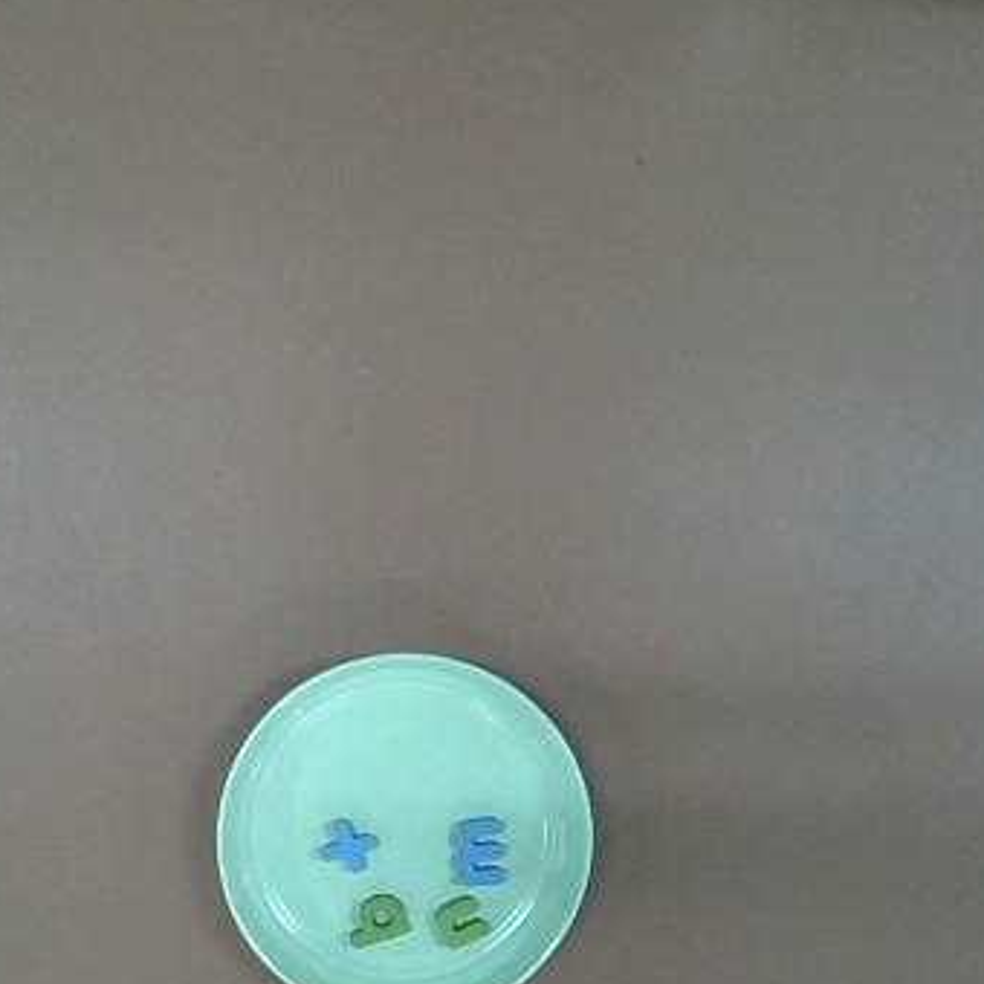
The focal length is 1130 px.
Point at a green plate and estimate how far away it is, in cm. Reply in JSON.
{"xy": [403, 803], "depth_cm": 61.7}
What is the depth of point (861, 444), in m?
0.617
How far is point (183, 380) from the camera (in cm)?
60.6
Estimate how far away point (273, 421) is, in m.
0.608
